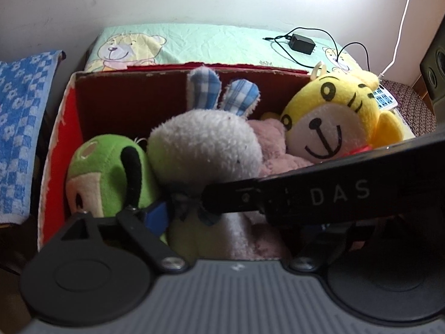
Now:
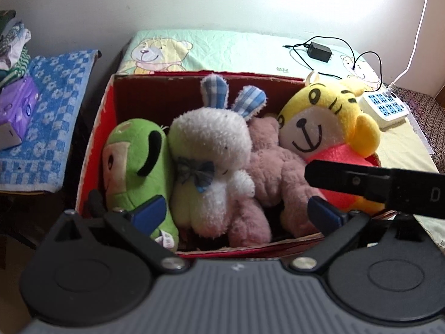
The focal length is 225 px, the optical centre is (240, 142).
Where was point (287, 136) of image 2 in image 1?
[297, 140]
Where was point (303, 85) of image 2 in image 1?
[308, 78]
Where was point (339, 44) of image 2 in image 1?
[320, 36]
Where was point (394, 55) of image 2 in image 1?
[373, 45]
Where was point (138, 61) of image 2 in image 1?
[105, 59]
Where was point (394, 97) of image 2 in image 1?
[382, 89]
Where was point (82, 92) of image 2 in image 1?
[44, 100]
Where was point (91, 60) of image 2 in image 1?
[54, 62]
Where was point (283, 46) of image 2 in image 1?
[263, 39]
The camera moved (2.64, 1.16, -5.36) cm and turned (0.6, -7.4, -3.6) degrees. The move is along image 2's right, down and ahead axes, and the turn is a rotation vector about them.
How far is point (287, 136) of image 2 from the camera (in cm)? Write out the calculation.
Match in image 1: (297, 140)
Lens distortion: small
With the camera's turn undone = (297, 140) rotated by (-0.6, 7.4, 3.6) degrees = (329, 147)
Parallax in x = 329 - 287 = 42 px
Pixels from centre = 329 - 240 = 89 px
Depth = (focal length · move right - pixels from centre · move ahead) / parallax = (225 · 2.64 - 89 · (-5.36)) / 42 = (594 - (-477.04)) / 42 = 1071.04 / 42 = 25.5 cm
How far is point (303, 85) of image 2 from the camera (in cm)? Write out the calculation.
Match in image 1: (308, 78)
Lens distortion: too large to triangulate
Depth ≈ 27.4 cm
